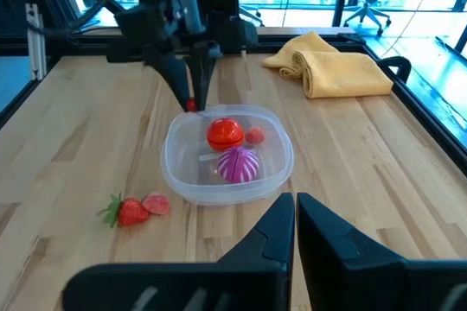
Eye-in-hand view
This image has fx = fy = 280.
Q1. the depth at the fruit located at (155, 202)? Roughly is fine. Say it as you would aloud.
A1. Thirty-five centimetres

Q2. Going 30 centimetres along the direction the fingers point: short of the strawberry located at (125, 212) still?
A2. No

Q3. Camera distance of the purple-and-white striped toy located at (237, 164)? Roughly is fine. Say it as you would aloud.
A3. Thirty-seven centimetres

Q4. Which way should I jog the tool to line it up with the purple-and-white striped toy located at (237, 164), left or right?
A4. Left

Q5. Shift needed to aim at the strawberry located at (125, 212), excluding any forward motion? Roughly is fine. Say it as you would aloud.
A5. Left by eighteen centimetres, down by twelve centimetres

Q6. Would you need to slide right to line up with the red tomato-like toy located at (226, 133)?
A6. No

